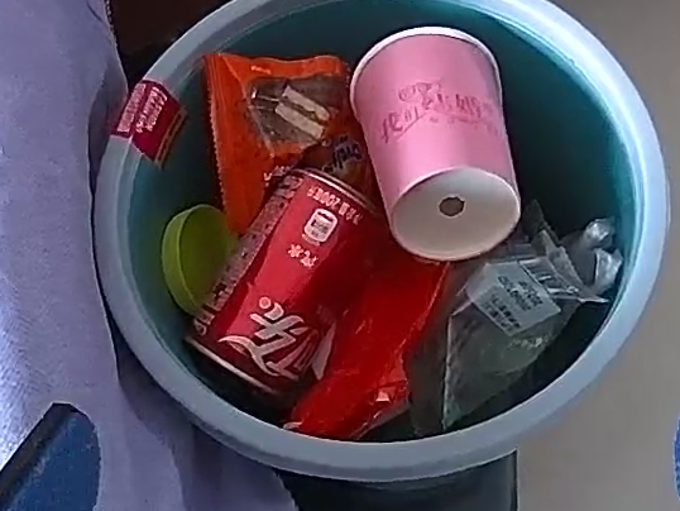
(1) Does a band rising from the image's bottom edge touch the green lid before it touches the orange snack wrapper seen at x=261, y=119?
Solution: Yes.
(2) Sweeping a vertical line from the image's left edge toward its right, would it reach the orange snack wrapper seen at x=261, y=119 before the pink paper cup?
Solution: Yes.
(3) If the pink paper cup is towed to the left on screen, is it being pulled toward the orange snack wrapper seen at x=261, y=119?
Solution: Yes.
(4) If you crop this photo a little at a time from the top edge, which of the pink paper cup or the green lid gets cut off first?
Solution: The pink paper cup.
